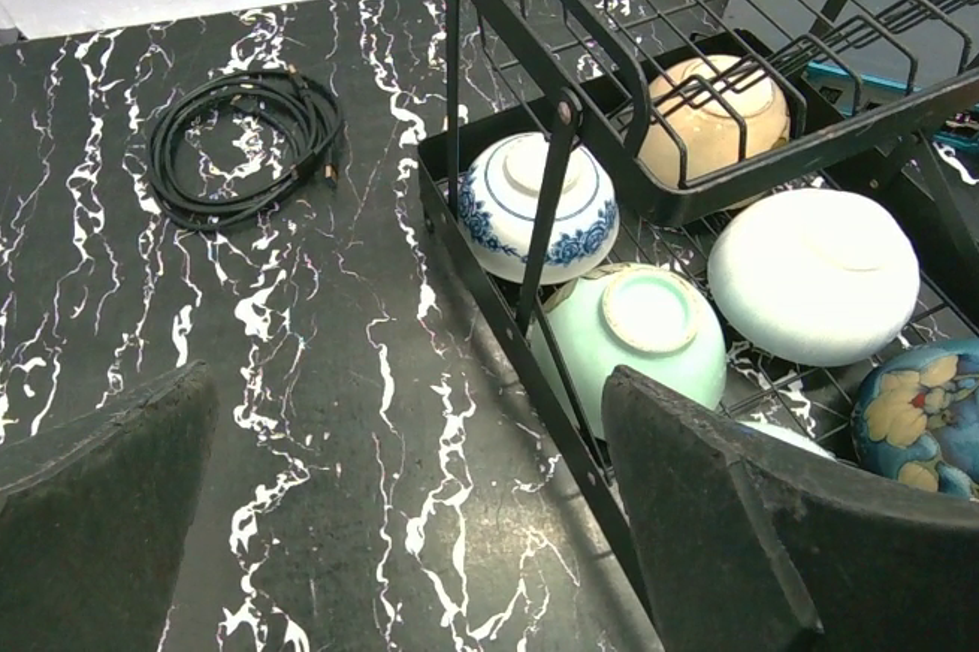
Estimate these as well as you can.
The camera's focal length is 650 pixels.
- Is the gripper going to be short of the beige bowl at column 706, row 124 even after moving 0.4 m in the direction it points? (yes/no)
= no
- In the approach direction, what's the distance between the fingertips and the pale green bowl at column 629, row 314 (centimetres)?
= 14.1
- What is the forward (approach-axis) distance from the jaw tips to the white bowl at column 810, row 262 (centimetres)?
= 16.9
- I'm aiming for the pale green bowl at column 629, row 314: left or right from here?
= right
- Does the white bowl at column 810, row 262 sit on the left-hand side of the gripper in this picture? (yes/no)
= no
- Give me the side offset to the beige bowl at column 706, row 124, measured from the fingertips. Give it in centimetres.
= right by 19.2
